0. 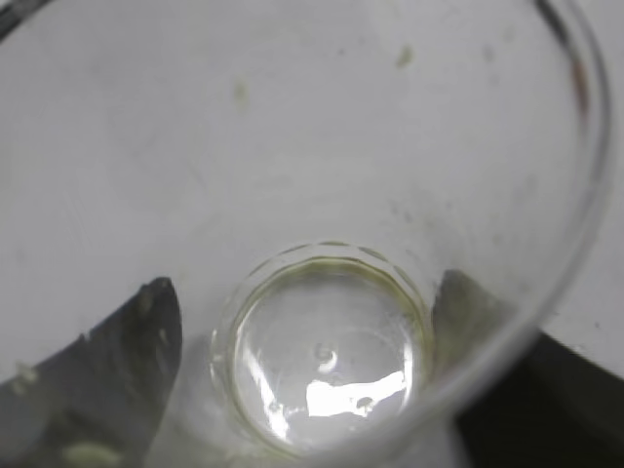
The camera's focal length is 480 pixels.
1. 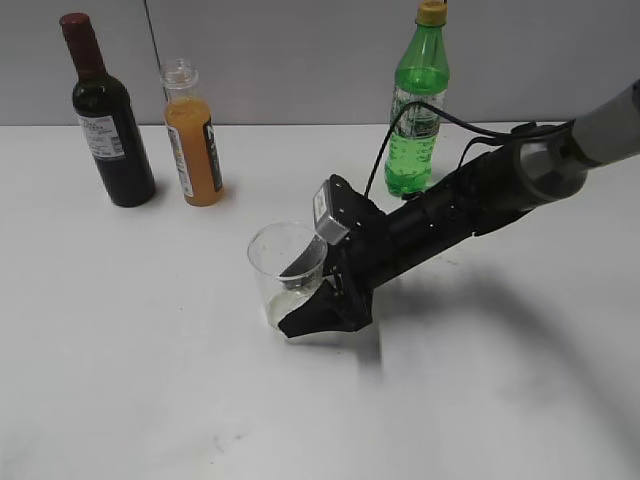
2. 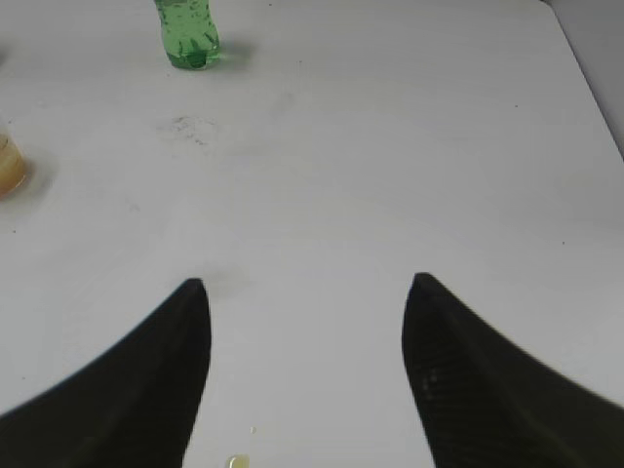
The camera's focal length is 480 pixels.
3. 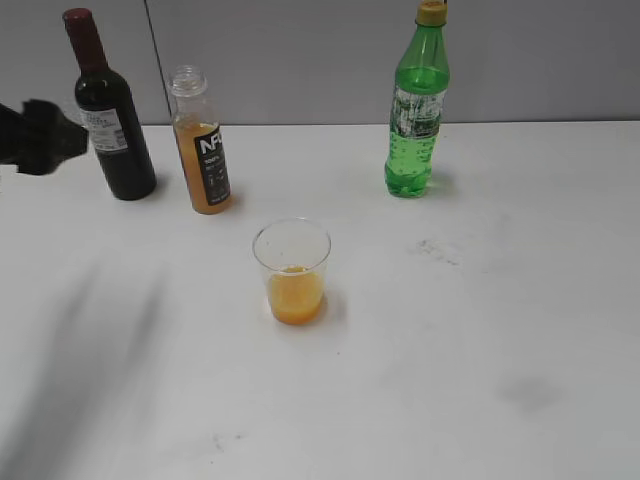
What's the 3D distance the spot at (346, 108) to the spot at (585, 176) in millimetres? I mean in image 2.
Roughly 234 millimetres.
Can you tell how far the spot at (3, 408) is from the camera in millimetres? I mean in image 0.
67 millimetres, roughly.
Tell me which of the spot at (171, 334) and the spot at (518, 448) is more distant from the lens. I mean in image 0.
The spot at (171, 334) is the farther one.
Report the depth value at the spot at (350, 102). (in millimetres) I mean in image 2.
Depth: 505 millimetres.
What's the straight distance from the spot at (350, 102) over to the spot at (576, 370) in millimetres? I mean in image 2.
318 millimetres or so.
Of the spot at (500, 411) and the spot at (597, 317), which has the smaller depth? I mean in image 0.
Looks like the spot at (500, 411).
